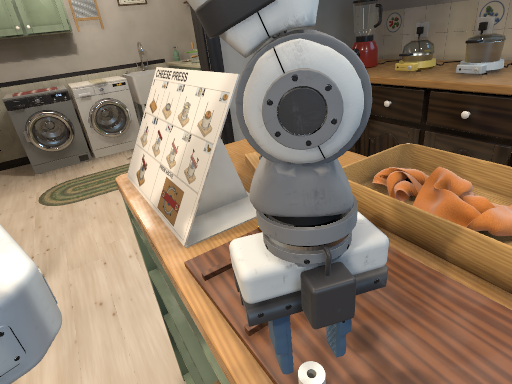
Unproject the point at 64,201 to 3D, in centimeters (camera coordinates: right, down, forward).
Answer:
(-173.3, 8.6, 295.0)

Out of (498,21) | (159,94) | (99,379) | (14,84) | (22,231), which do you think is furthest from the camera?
(14,84)

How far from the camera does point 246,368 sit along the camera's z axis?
1.158 ft

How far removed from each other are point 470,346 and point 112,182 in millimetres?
3334

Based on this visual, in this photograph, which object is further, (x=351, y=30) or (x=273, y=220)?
(x=351, y=30)

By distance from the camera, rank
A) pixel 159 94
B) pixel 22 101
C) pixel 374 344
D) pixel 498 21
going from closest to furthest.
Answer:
pixel 374 344 → pixel 159 94 → pixel 498 21 → pixel 22 101

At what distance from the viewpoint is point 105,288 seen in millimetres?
1830

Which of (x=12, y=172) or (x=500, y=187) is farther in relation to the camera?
(x=12, y=172)

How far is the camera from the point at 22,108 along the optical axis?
3442 mm

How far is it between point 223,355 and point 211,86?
1.410 feet

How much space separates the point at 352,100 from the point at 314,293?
0.385ft

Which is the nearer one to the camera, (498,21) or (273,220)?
(273,220)

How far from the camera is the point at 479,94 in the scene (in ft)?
4.373

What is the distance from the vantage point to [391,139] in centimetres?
175.1

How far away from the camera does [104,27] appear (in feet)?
13.225

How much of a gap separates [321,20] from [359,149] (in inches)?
34.60

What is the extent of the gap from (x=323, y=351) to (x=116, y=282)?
5.847ft

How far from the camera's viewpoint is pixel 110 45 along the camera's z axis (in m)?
4.127

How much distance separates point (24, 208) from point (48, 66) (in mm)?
1939

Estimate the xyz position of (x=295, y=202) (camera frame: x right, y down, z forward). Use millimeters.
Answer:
(23, 6, 192)

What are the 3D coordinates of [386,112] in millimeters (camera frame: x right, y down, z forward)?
(689, -420, 1720)

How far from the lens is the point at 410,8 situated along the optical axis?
201.7 centimetres

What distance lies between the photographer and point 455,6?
1804 mm
